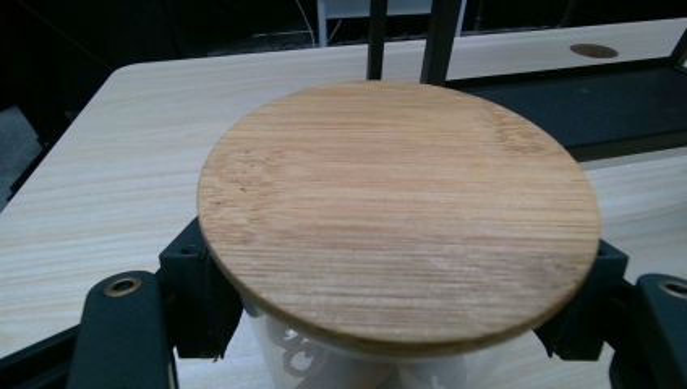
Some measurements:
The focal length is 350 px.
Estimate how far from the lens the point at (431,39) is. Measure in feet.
The depth of the point at (431,39) is 0.5ft.
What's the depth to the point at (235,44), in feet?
The depth of the point at (235,44) is 6.8ft.
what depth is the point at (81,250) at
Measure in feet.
From the viewpoint of this photo, the point at (81,250) is 0.6ft away.
